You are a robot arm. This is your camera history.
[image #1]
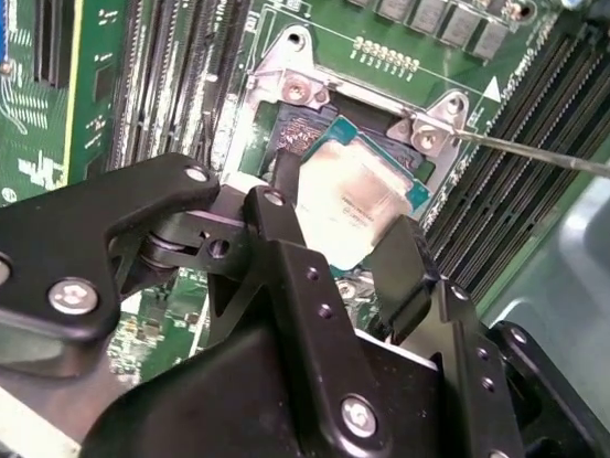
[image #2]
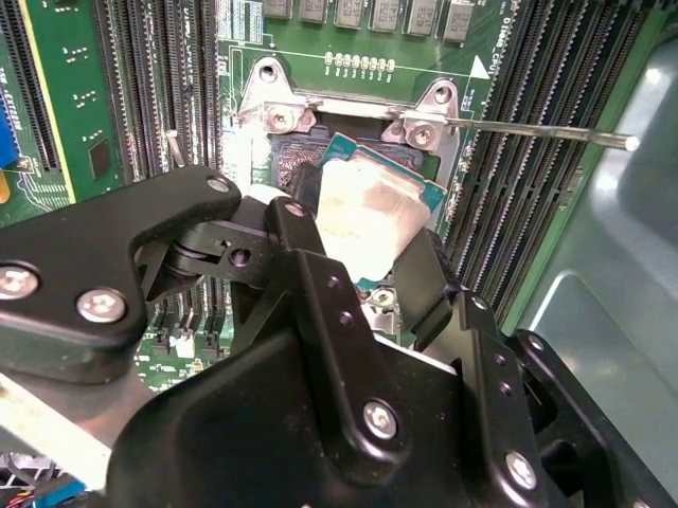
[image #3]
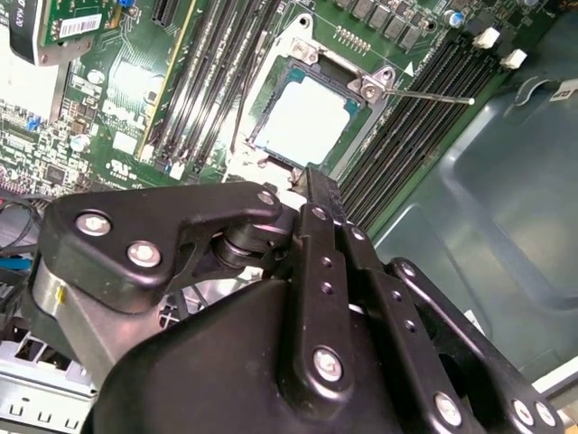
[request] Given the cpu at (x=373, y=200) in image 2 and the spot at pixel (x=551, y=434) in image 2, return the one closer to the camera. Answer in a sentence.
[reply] The spot at pixel (x=551, y=434) in image 2 sits closer.
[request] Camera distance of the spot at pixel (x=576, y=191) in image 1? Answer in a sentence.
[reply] The spot at pixel (x=576, y=191) in image 1 sits about 162 millimeters away.
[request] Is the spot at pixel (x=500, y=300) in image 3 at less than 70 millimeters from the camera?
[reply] No
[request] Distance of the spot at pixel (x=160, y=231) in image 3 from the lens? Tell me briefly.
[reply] Approximately 78 millimeters.
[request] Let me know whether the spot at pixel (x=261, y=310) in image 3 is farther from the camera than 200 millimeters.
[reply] No
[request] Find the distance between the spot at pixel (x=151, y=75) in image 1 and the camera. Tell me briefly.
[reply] About 138 millimeters from the camera.
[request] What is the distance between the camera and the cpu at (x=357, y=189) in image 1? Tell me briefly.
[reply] 149 millimeters, roughly.
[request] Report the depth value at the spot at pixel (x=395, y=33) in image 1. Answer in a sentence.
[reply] It's roughly 133 millimeters from the lens.
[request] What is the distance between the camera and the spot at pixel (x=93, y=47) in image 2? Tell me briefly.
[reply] Maybe 118 millimeters.
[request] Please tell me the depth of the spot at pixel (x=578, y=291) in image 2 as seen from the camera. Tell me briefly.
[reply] Close to 160 millimeters.
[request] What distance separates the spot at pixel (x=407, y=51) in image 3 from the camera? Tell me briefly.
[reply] Close to 200 millimeters.
